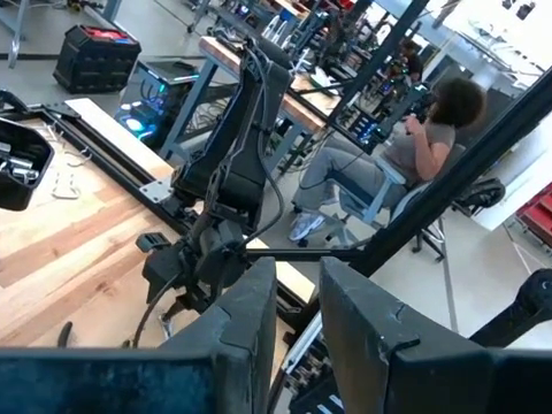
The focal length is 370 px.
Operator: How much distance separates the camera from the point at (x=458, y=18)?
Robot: 445.9cm.
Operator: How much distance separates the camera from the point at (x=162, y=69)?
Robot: 208.9cm.
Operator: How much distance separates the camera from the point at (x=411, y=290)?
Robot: 299.0cm.
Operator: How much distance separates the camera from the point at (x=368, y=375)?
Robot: 6.9cm.
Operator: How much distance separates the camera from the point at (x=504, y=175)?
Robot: 474.7cm.
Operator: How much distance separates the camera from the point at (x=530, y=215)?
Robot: 524.8cm.
